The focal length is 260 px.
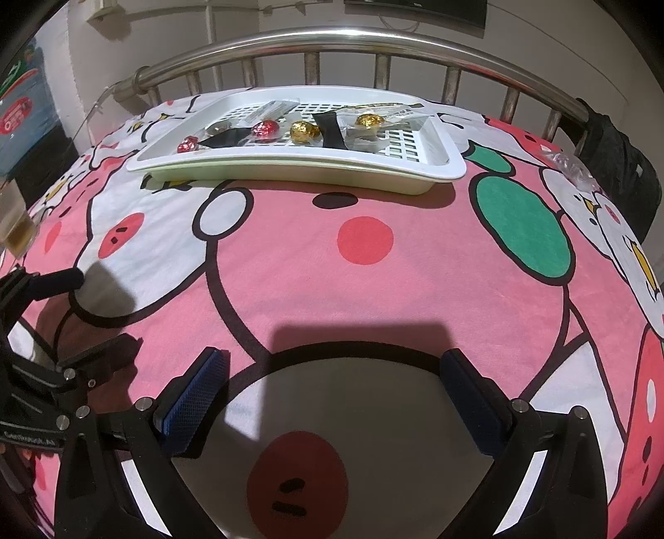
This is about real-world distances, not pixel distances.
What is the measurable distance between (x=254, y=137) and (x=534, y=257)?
0.265 metres

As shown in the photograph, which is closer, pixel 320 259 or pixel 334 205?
pixel 320 259

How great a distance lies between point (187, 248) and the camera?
154 mm

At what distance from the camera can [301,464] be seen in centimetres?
8.4

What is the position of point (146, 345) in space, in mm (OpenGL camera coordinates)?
(-103, -38, -112)

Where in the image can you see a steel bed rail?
[353,35]

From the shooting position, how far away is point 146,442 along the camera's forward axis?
0.046m

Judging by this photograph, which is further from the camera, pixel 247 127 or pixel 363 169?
pixel 247 127

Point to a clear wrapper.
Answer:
(571, 164)

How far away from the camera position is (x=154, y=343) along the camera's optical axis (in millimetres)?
113

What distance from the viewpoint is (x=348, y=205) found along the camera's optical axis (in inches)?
6.94

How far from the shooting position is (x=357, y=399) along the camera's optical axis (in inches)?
4.01

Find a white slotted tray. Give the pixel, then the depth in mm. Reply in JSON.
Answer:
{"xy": [290, 164], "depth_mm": 158}

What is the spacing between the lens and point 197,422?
7.7 cm

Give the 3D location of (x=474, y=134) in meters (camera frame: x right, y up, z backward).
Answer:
(0.207, 0.205, -0.281)

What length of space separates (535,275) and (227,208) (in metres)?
0.235

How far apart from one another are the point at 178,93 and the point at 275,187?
53.6 cm

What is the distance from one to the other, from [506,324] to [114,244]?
0.963ft

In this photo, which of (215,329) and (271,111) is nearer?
(215,329)

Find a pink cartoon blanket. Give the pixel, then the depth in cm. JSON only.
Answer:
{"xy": [373, 270], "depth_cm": 14.3}

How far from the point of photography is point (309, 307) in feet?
0.423
